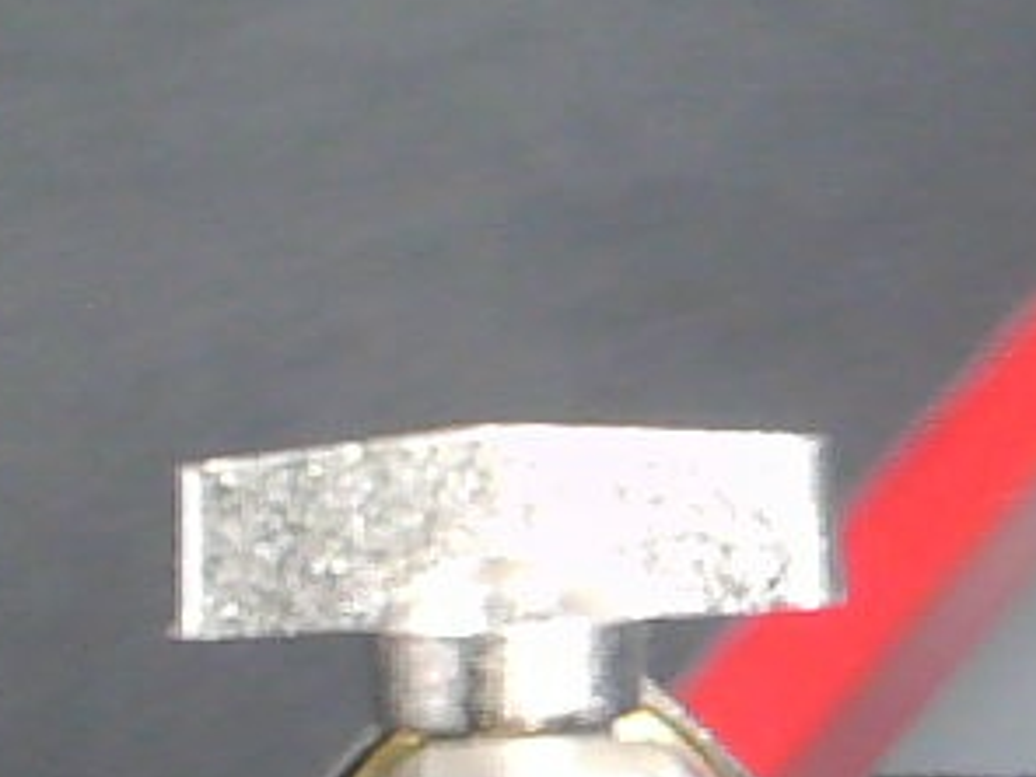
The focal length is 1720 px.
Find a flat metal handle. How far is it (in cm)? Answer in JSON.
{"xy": [498, 533], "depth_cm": 10.7}
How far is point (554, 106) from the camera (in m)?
0.543
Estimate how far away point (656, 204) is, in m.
0.514
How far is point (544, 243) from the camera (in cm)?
50.2
